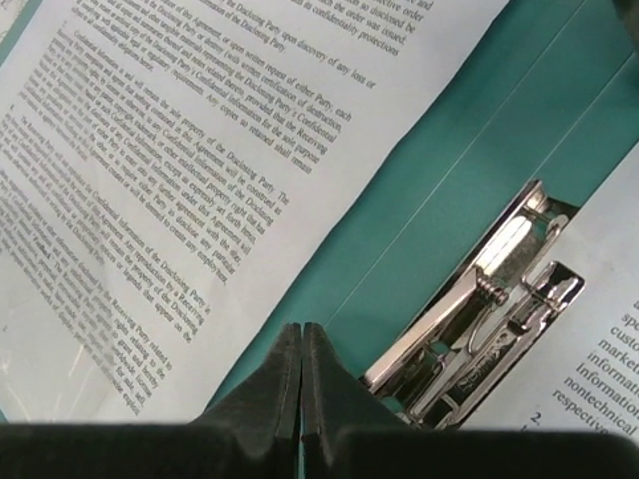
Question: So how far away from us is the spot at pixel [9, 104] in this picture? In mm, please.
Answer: 257 mm.

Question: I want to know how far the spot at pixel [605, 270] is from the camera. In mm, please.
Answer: 140 mm.

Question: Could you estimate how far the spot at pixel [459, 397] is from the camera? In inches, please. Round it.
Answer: 6 in.

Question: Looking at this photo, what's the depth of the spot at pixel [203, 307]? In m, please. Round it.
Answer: 0.19 m.

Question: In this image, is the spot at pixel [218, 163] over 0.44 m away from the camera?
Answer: No.

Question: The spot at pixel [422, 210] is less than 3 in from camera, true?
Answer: No.

